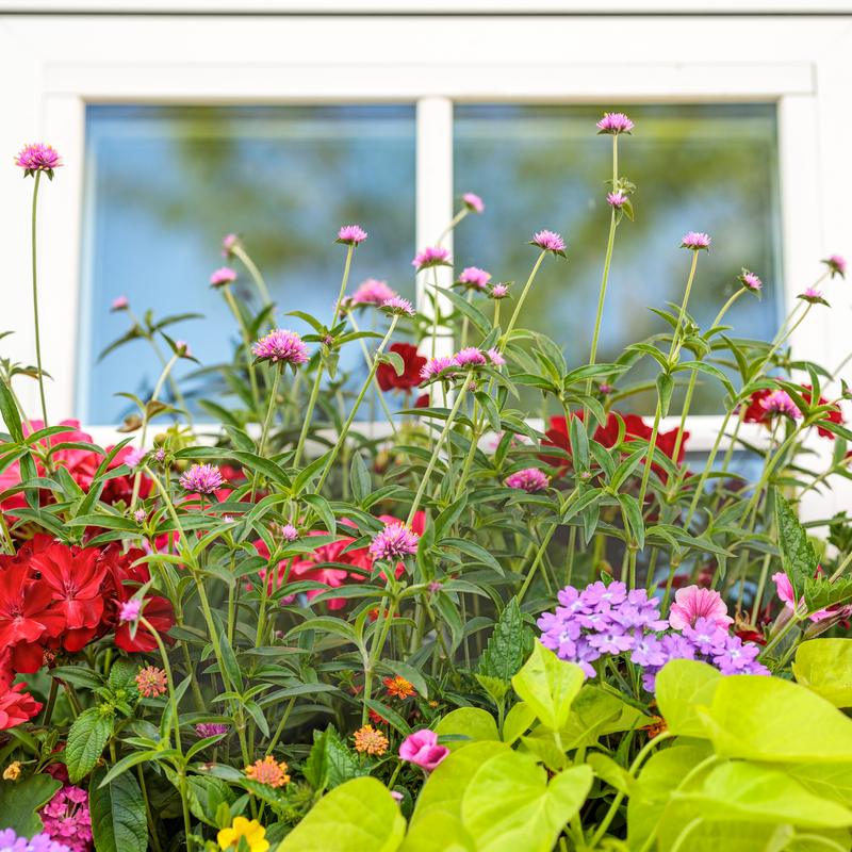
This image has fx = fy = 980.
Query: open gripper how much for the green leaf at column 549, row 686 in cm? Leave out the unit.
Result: 3.5
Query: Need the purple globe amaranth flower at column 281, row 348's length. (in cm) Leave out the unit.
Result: 3.1
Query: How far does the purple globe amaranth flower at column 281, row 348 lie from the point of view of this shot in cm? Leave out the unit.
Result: 53.6
